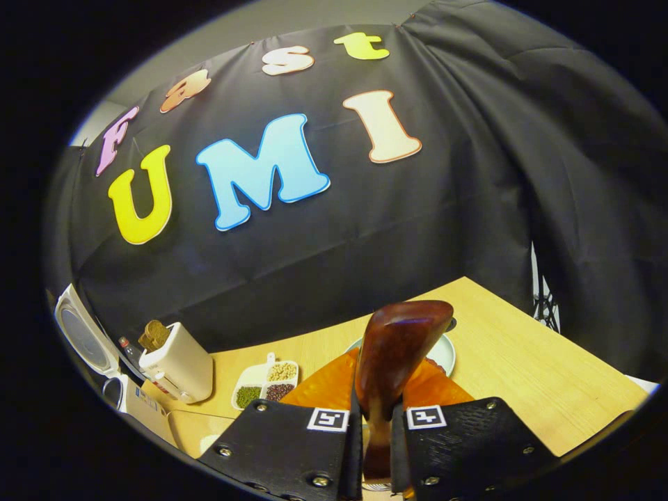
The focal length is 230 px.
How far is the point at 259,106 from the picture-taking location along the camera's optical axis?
1.738ft

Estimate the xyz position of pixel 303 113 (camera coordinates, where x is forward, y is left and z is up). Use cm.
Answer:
(54.2, 11.0, 45.2)

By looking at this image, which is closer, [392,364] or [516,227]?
[392,364]

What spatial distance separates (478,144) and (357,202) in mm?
432

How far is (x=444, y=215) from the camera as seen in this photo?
1.829ft

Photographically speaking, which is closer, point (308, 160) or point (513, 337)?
point (513, 337)

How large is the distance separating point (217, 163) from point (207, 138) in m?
0.118

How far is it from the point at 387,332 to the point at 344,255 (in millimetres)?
529

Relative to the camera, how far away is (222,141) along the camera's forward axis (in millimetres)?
535

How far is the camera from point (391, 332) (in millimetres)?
65

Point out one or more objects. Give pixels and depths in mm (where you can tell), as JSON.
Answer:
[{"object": "wooden table", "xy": [541, 369], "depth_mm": 161}, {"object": "spoon", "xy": [395, 347], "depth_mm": 65}, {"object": "toaster", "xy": [179, 362]}, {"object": "cooker lid", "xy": [84, 337]}]

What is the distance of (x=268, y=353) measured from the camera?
1.554 feet

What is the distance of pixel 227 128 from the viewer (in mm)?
530

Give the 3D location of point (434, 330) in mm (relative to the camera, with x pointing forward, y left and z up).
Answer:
(63, -32, -29)

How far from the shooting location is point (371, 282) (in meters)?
0.602

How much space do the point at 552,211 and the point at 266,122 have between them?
86.1cm

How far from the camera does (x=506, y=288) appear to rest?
55.6 centimetres

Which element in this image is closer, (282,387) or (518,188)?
(282,387)
